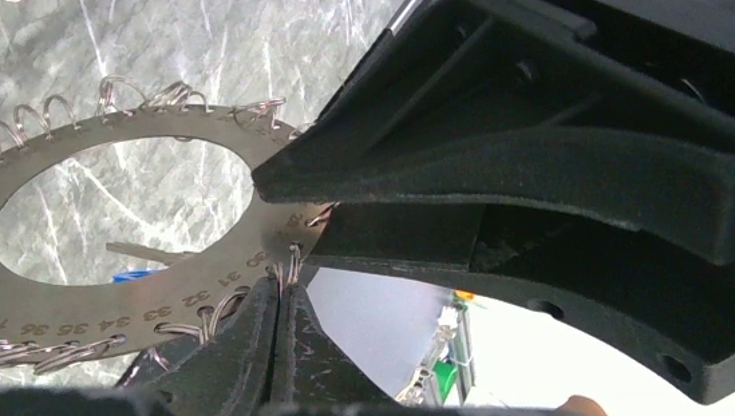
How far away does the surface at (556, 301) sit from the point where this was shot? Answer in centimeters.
15.3
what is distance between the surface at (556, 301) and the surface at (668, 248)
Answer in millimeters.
29
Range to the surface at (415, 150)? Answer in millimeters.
143
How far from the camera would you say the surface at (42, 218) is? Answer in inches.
10.6
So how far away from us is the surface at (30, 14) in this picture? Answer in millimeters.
241
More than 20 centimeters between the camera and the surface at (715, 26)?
Nope.
